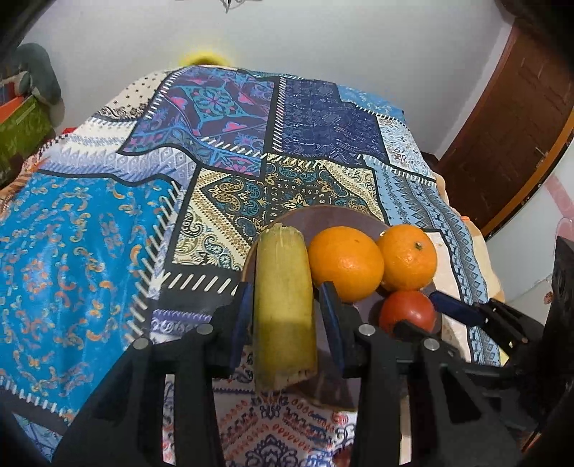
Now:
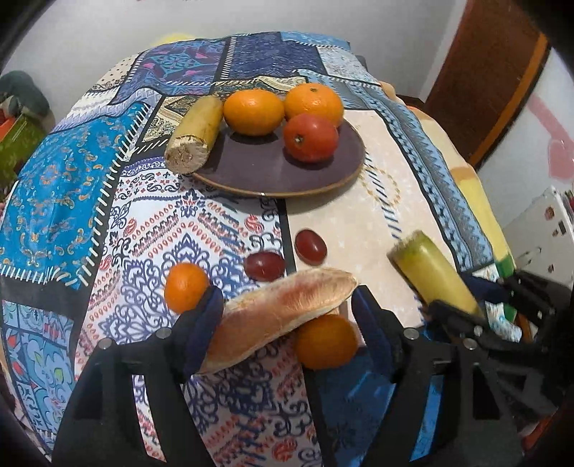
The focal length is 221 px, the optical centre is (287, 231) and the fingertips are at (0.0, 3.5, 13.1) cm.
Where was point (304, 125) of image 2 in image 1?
[407, 311]
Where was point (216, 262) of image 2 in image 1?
[305, 457]
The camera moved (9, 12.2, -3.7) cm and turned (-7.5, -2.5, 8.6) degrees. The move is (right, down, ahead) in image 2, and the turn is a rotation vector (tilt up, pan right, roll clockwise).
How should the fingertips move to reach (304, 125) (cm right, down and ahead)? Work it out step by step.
Match in image 1: (407, 311)
Lens distortion: too large to triangulate
Estimated depth ~ 17.3 cm
Right of the camera ~ 1.5 cm
Down from the camera ~ -9.1 cm
From the fingertips = (right, down, depth) - fingertips = (1.5, -9.1, 17.3) - (0.0, 3.5, 13.1) = (1.5, -12.6, 4.2) cm
Between the fingers? no
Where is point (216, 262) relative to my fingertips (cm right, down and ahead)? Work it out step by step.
Match in image 1: (305, 457)
Lens distortion: too large to triangulate
Estimated depth ~ 15.0 cm
Right of the camera ~ -5.0 cm
Down from the camera ~ 2.2 cm
From the fingertips = (right, down, depth) - fingertips = (-5.0, 2.2, 15.0) - (0.0, 3.5, 13.1) = (-5.0, -1.3, 1.9) cm
Between the fingers? no
